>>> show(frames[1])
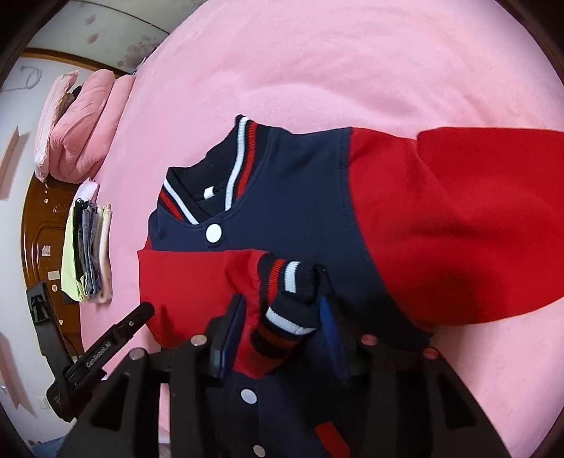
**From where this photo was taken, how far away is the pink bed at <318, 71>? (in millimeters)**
151

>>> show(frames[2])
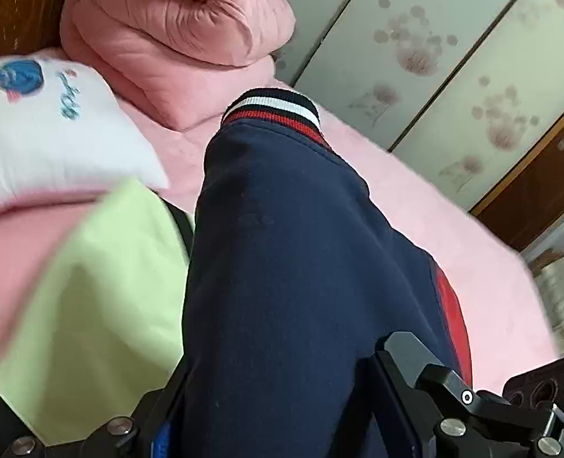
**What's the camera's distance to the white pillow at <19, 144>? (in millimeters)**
341

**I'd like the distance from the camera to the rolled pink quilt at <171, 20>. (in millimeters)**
640

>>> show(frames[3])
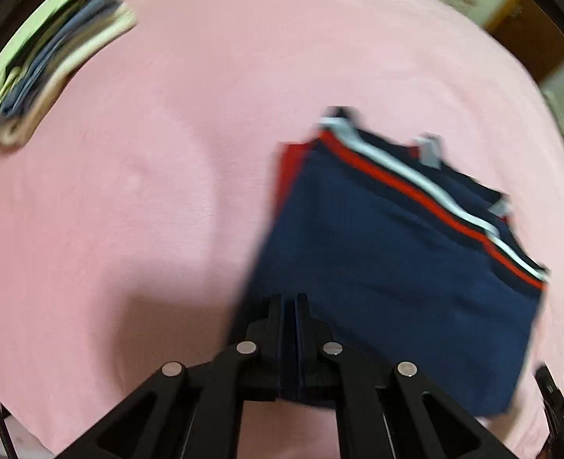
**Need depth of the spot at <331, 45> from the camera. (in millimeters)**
201

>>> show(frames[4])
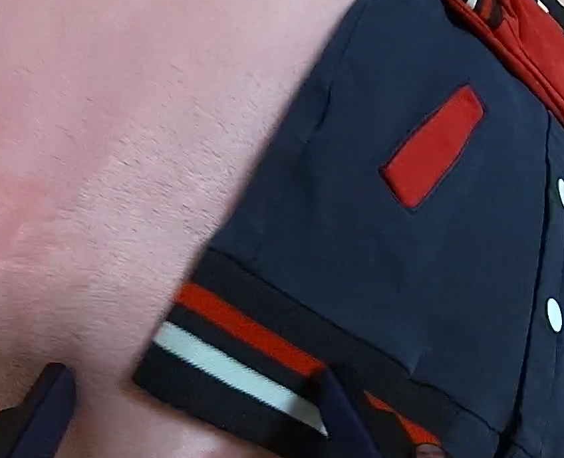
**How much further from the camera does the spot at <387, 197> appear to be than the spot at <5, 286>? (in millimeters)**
45

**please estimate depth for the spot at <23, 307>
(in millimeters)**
86

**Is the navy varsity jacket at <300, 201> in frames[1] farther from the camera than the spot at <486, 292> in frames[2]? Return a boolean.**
false

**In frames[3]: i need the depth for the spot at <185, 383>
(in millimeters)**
57

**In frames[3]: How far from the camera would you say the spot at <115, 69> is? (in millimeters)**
171

